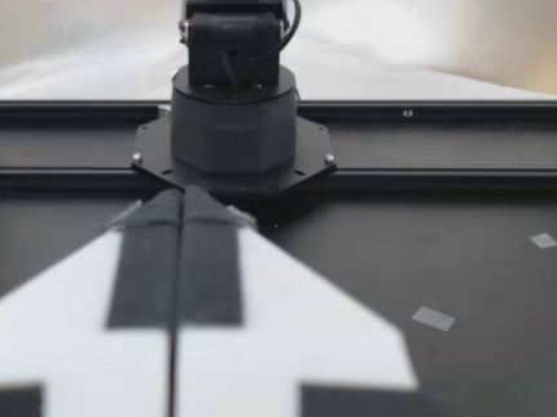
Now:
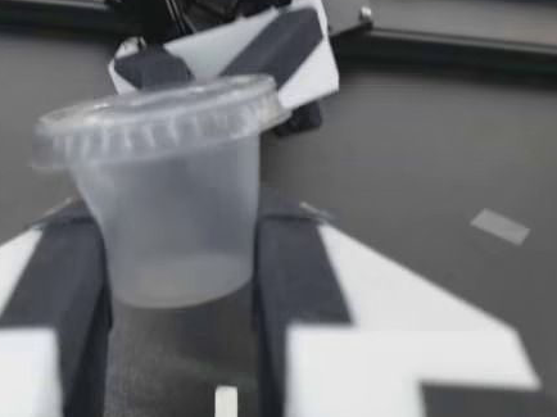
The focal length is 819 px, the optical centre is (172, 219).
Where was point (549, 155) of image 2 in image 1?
[474, 258]
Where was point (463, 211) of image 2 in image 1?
[406, 309]
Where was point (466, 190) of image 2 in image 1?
[408, 292]
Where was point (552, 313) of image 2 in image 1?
[466, 379]
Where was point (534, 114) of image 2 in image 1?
[464, 226]
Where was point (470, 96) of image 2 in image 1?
[415, 216]
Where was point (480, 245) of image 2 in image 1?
[417, 333]
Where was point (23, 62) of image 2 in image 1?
[75, 222]
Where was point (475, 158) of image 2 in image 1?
[416, 266]
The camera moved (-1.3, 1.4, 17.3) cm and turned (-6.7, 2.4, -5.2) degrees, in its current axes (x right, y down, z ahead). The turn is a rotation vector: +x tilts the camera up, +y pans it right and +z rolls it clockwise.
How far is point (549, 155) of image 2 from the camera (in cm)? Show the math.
Match in image 1: (474, 258)
Lens distortion: small
Without the rotation = (474, 258) rotated by (6.7, -2.4, 5.2) degrees = (435, 188)
Disparity in x = 435 - 549 = -114 px
Pixels from centre = 435 - 172 = 263 px
Depth = (focal length * move right - pixels from centre * move ahead) / disparity = (819 * (-1.3) - 263 * 17.3) / (-114) = (-1064.7 - 4549.9) / (-114) = -5614.6 / (-114) = 49.3 cm
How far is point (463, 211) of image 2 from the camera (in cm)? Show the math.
Match in image 1: (406, 309)
Lens distortion: small
Without the rotation = (406, 309) rotated by (6.7, -2.4, 5.2) degrees = (363, 231)
Disparity in x = 363 - 463 = -100 px
Pixels from centre = 363 - 172 = 191 px
Depth = (focal length * move right - pixels from centre * move ahead) / disparity = (819 * (-1.3) - 191 * 17.3) / (-100) = (-1064.7 - 3304.3) / (-100) = -4369 / (-100) = 43.7 cm
